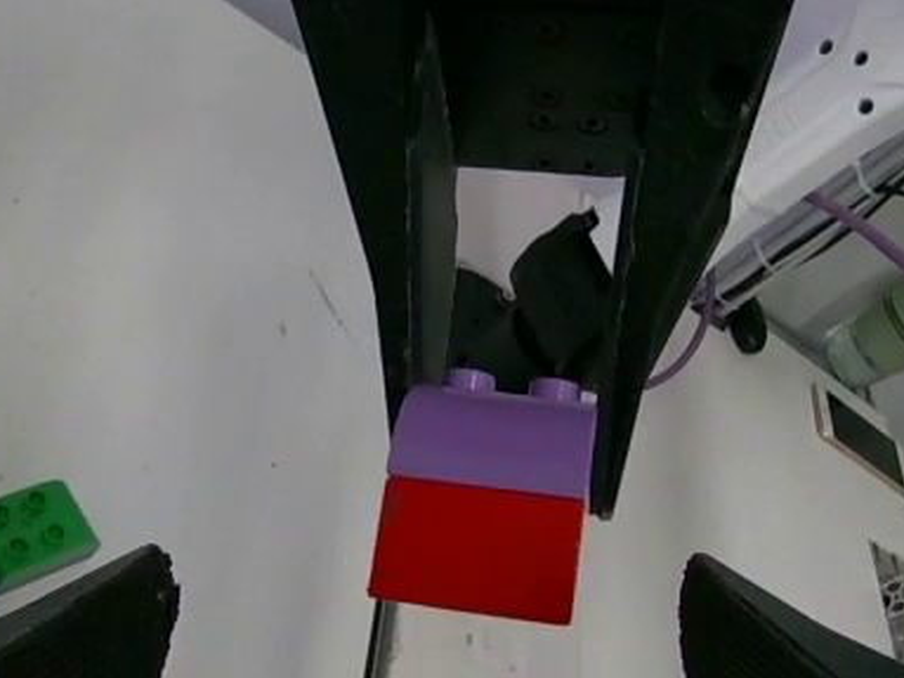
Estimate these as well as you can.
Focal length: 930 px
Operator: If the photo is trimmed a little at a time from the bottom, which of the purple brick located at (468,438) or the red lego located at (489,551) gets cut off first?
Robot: the red lego
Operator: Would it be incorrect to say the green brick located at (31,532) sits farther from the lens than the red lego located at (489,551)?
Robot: no
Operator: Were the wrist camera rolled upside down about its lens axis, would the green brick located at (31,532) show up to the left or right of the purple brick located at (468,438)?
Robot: right
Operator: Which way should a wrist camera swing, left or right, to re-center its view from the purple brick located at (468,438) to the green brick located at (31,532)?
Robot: left
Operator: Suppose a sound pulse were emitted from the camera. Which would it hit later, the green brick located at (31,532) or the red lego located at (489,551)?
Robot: the green brick
